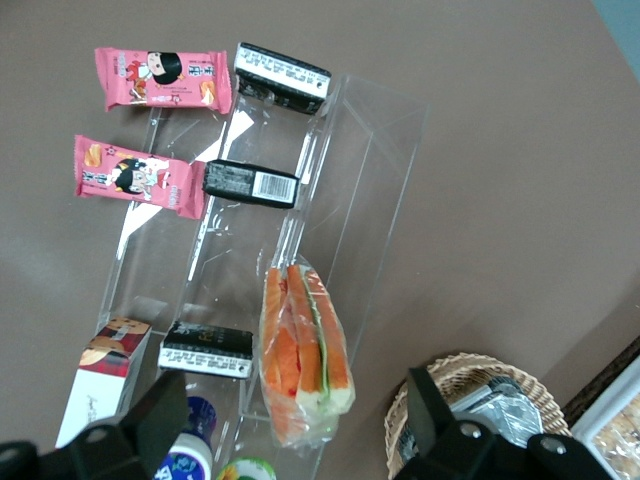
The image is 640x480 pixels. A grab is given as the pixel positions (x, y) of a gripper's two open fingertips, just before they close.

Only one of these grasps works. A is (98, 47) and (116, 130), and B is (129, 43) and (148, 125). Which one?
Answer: B

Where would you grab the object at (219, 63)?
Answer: [[170, 50], [181, 125]]

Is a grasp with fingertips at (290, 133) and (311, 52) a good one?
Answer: Yes

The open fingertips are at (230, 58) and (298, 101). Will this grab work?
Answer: No

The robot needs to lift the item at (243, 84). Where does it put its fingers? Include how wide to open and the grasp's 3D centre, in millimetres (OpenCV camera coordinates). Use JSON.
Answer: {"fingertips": [[267, 123], [286, 45]], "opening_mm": 67, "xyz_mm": [-40, -132, 325]}

